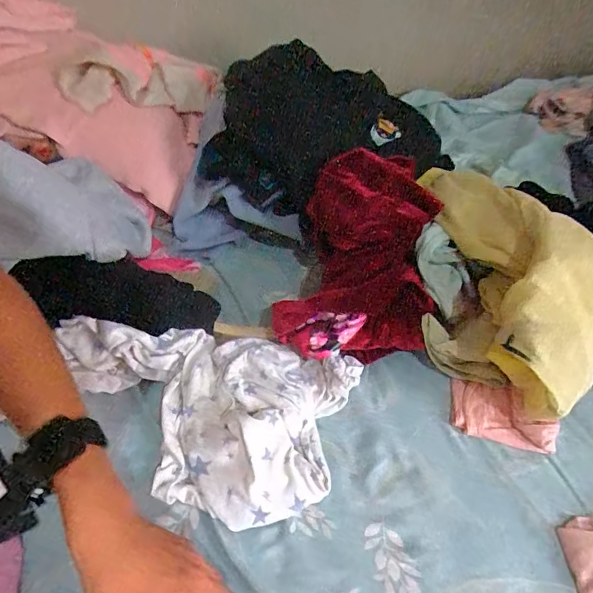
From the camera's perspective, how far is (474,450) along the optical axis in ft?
1.63

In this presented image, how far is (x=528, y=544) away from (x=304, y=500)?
0.22 metres

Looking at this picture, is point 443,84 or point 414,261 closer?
point 414,261

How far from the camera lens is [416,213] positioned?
0.60 metres

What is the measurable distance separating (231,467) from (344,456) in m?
0.13

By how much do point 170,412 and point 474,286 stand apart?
426 millimetres

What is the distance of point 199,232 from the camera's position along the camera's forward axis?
0.71 meters

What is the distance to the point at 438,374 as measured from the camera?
21.99 inches

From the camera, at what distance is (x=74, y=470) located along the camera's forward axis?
0.33m

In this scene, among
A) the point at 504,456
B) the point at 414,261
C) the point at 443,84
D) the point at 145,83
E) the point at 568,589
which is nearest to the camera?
the point at 568,589

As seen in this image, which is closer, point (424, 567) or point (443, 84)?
point (424, 567)

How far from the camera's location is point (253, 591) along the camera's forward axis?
0.41 metres

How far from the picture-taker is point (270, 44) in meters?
0.62

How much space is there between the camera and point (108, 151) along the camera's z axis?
26.35 inches

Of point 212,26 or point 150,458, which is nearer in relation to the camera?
point 150,458

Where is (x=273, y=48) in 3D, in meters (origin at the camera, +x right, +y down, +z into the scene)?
(-0.032, -0.346, 0.612)

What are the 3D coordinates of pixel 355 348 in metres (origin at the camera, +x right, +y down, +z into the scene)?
(0.073, 0.065, 0.545)

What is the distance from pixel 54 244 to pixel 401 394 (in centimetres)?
46.8

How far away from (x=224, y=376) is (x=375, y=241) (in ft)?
0.90

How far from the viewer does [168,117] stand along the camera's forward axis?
2.373 ft

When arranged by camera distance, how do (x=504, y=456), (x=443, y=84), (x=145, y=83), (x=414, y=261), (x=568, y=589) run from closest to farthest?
(x=568, y=589), (x=504, y=456), (x=414, y=261), (x=145, y=83), (x=443, y=84)

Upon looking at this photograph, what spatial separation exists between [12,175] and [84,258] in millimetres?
126

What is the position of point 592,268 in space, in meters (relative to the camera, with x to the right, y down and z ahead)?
(0.309, -0.029, 0.456)
